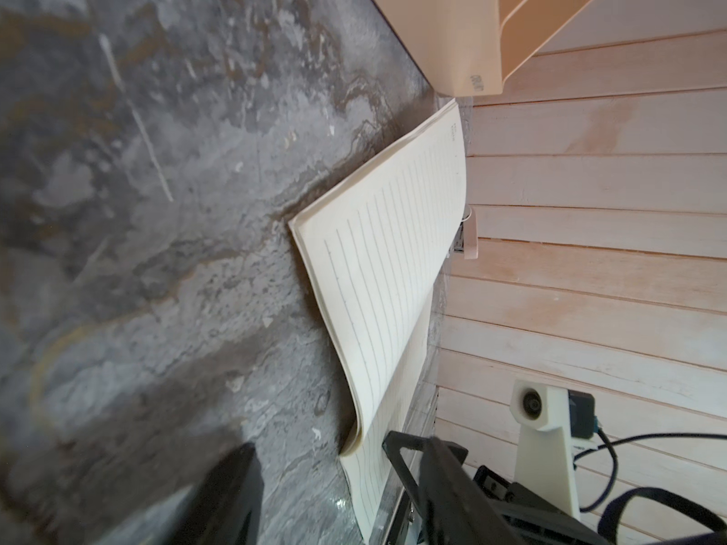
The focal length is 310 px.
> Please report the up or down distance, in the wrist camera image, between the gripper's pointing line and the lined page at pixel (365, 464). (Unit: cm)
11.5 cm down
> To line the hand up with the notebook at pixel (375, 233), how far left or right, and how far up or down in cm?
1.5 cm to the right; 4.2 cm up
> If I'm looking through this camera, how far away is the lined page at pixel (365, 464) in cm?
21.2 cm
> Relative to my gripper, is the lined page at pixel (365, 464) on the left or the right?
Right
> would 11 cm of forward travel leave the gripper short of the notebook at pixel (375, 233)
No
